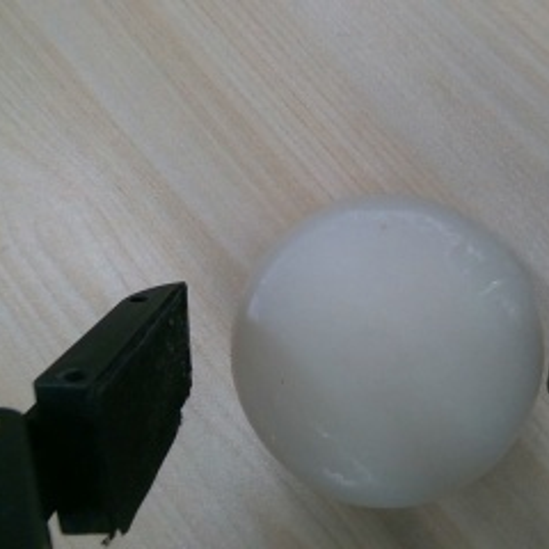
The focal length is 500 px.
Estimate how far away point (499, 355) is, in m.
0.098
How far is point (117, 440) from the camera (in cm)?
6.8
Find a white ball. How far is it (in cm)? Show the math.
Pixel: (387, 335)
Opposite edges: (280, 461), (497, 244)
Span in the image = sqrt((497 - 280)**2 + (461 - 244)**2) = 307 px
Real span ~ 6.3 cm
Distance = focal length * real span / span in the image = 500 * 6.3 / 307 = 10.3 cm
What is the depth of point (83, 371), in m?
0.066
